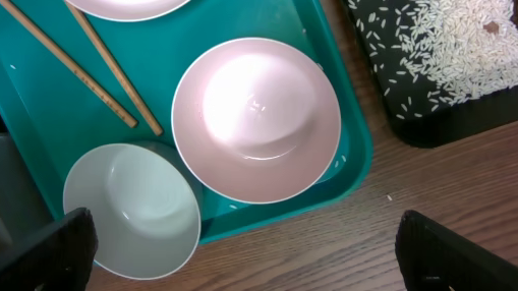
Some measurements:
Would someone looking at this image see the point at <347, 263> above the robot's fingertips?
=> No.
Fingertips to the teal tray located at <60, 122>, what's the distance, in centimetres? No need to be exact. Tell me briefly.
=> 28 cm.
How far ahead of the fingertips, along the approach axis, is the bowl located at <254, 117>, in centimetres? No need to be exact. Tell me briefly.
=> Something like 18 cm.
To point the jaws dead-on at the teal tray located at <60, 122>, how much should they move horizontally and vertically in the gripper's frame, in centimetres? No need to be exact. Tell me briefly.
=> It's 18 cm to the left and 7 cm down.
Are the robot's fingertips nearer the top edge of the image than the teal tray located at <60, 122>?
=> No.
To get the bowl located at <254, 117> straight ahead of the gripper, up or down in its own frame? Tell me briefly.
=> It's down.
